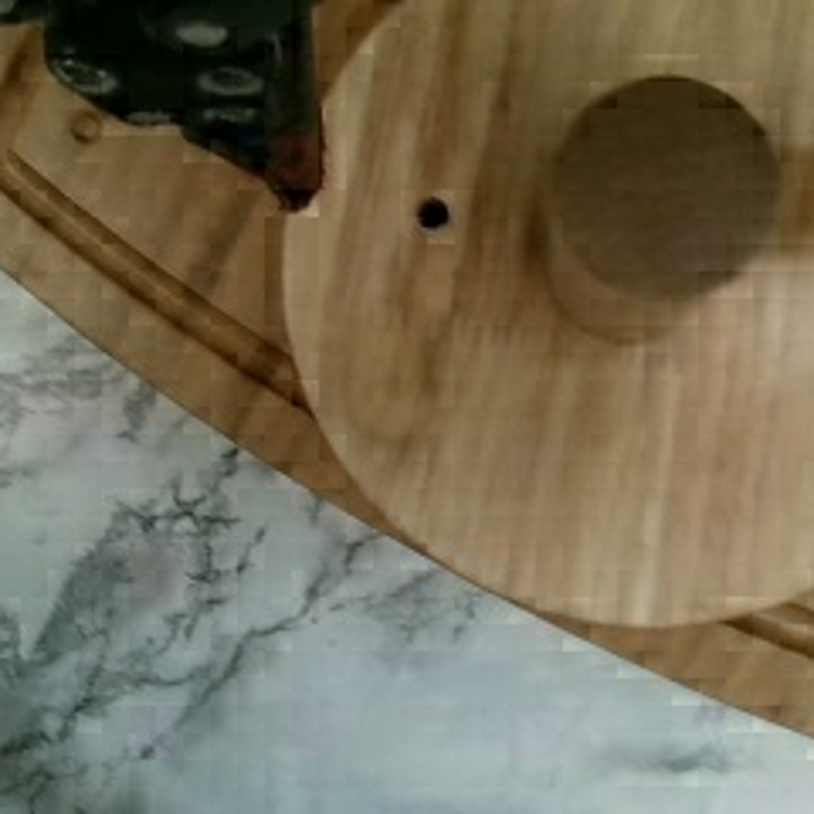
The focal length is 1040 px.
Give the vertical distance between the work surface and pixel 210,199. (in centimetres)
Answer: It's 1.8 cm up.
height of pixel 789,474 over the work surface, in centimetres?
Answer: Its height is 4.4 cm.
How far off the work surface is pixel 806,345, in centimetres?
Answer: Its height is 4.5 cm.
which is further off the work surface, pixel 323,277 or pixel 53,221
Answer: It's pixel 323,277.
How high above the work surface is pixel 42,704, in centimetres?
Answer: It's 0.0 cm up.
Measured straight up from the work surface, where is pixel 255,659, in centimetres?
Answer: Its height is 0.0 cm.
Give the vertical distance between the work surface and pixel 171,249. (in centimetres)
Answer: Its height is 1.8 cm.
